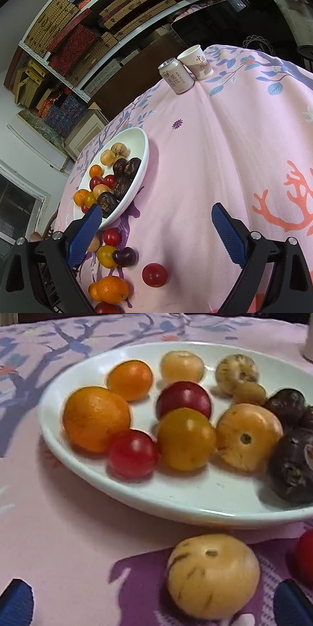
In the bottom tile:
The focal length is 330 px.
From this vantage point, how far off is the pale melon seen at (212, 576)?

132 mm

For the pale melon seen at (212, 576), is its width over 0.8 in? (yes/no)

yes

